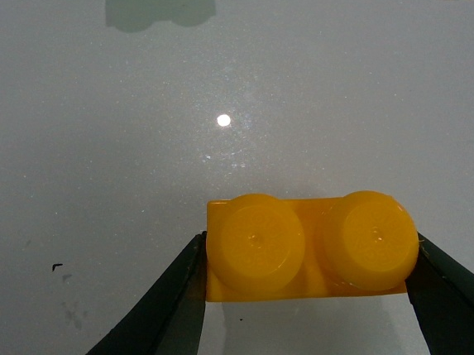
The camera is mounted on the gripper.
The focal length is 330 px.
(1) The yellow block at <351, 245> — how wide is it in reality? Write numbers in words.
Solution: Three centimetres
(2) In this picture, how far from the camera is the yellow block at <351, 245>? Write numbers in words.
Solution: Eight centimetres
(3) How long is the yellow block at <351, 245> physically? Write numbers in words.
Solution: Five centimetres
